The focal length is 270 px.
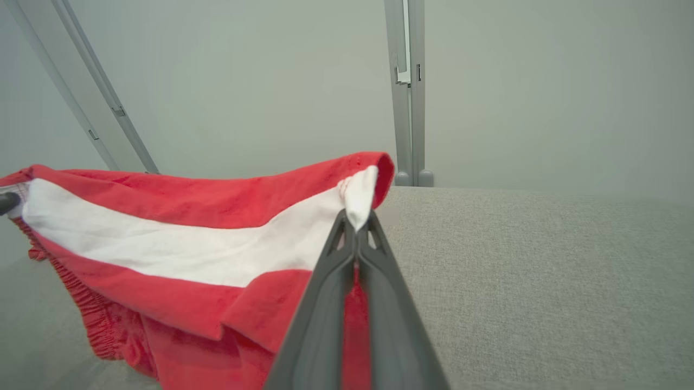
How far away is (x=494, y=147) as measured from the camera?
22.92 inches

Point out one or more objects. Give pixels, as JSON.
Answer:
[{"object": "garment", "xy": [179, 244]}]

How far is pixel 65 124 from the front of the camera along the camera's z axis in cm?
70.0

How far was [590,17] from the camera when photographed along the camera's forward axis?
41.4 centimetres

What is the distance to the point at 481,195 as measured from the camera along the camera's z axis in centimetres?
34.7

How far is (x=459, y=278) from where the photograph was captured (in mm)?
237

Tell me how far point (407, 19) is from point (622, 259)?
0.50m

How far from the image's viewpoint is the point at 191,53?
0.65 metres

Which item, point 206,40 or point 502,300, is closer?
point 502,300

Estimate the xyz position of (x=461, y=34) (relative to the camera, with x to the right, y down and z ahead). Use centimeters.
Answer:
(21.6, -29.9, 49.2)

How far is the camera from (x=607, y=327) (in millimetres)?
184

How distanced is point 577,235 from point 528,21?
401mm

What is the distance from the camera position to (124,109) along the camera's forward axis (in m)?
0.81

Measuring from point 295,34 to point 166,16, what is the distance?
33.4cm

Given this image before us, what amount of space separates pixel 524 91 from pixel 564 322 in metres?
0.47

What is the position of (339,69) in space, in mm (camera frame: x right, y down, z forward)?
(-16, -273, 581)

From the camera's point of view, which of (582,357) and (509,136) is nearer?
(582,357)

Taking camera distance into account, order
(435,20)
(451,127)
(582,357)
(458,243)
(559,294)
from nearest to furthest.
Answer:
(582,357) < (559,294) < (458,243) < (435,20) < (451,127)
